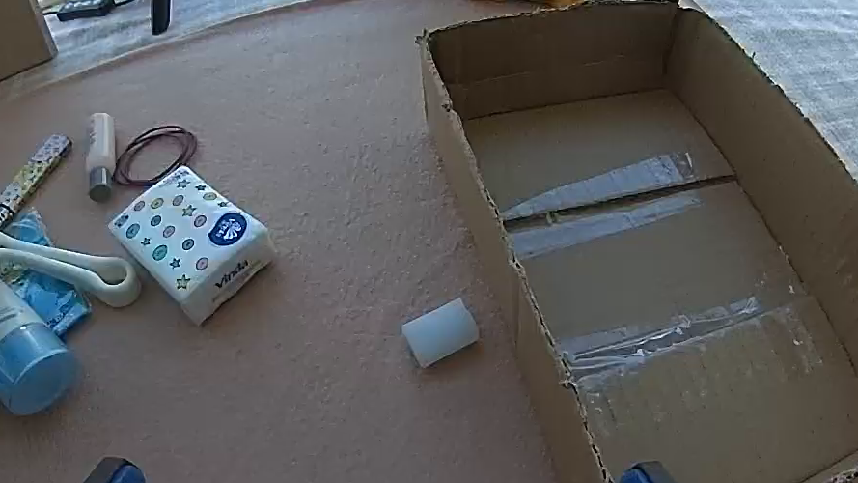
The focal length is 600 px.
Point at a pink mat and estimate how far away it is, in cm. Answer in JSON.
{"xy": [328, 448], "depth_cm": 24.0}
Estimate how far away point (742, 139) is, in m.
0.274
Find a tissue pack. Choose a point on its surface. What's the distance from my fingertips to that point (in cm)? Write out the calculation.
Where the fingertips would meet: pixel (383, 461), depth ≈ 12.9 cm
Tissue pack: pixel (193, 245), depth ≈ 27.0 cm
Forward = object depth − fingertip depth = 27.0 − 12.9 = 14.1 cm
Right of the fingertips ≈ -8.8 cm
Down from the fingertips ≈ -6.0 cm
Total distance = √(forward² + right² + down²) = √(14.1² + (-8.8)² + (-6.0)²) = 17.7 cm
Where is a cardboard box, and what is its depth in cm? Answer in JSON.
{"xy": [685, 245], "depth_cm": 26.8}
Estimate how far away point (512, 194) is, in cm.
29.4
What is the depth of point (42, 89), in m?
0.427
